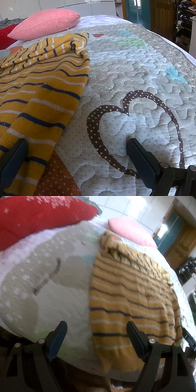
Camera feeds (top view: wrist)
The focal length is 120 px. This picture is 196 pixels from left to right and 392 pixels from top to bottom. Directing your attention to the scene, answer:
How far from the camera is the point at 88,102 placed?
14.2 centimetres

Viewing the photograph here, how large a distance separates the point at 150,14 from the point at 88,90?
3.289 metres

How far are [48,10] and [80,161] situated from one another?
0.720m

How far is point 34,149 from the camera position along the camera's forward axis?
3.43 inches

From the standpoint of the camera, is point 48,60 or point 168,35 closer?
point 48,60

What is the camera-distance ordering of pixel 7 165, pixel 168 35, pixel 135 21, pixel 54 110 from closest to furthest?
1. pixel 7 165
2. pixel 54 110
3. pixel 168 35
4. pixel 135 21

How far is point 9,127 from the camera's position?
0.333ft

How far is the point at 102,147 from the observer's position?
0.100 meters

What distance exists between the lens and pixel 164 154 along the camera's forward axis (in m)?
0.089

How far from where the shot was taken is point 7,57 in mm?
331

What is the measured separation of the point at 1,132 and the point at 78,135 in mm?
87

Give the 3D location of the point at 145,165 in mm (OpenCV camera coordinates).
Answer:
(36, 46, 70)

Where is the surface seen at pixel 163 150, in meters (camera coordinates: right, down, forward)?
(0.063, 0.046, 0.092)

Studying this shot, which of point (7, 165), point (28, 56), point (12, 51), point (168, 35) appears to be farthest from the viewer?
point (168, 35)

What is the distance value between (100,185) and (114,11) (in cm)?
227.7

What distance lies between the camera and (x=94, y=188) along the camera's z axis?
74 mm

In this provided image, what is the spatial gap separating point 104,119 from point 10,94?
144 millimetres

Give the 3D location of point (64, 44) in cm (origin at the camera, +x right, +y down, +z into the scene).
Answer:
(-6.7, -11.6, 23.0)

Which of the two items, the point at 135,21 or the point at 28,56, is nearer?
the point at 28,56

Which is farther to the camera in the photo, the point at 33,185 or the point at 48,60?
the point at 48,60

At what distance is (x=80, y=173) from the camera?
0.083m

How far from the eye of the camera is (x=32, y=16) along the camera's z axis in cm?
47.5

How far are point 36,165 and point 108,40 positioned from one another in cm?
33.6
